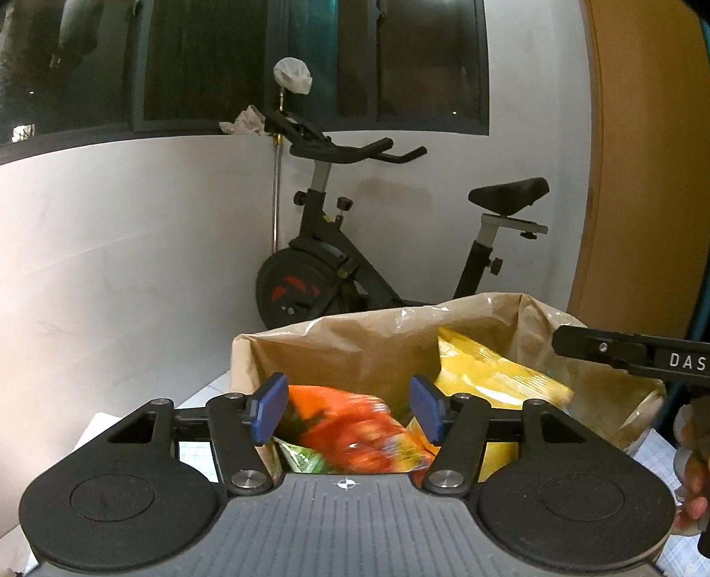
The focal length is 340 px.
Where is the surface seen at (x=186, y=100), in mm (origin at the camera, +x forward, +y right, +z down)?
(1103, -697, -791)

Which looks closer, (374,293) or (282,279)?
(374,293)

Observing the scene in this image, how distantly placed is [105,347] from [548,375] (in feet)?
3.738

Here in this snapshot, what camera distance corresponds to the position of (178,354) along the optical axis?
1.122 metres

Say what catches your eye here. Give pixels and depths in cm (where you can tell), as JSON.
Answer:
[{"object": "exercise bike", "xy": [335, 249], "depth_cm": 117.9}, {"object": "yellow packet", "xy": [493, 375], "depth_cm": 22.0}, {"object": "open brown paper bag", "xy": [354, 343], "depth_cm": 29.4}, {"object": "orange wall panel", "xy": [645, 155]}, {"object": "orange packet", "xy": [348, 433]}]

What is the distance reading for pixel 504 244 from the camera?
112.8 centimetres

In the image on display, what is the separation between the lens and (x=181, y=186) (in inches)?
41.28

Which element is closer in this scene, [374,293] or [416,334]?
[416,334]

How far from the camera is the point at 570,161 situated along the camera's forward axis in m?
0.914

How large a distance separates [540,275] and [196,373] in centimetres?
138.2

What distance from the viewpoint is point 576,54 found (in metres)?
0.748

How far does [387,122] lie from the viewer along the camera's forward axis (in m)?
1.324

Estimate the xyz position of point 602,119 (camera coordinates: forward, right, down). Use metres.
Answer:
(0.436, 0.467, -0.321)

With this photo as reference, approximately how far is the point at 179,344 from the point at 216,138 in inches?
32.26

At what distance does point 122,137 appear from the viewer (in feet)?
2.846

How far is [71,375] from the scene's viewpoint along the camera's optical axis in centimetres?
71.9

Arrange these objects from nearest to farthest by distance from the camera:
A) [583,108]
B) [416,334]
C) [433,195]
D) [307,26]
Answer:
1. [416,334]
2. [583,108]
3. [433,195]
4. [307,26]

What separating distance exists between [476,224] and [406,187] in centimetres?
31.0
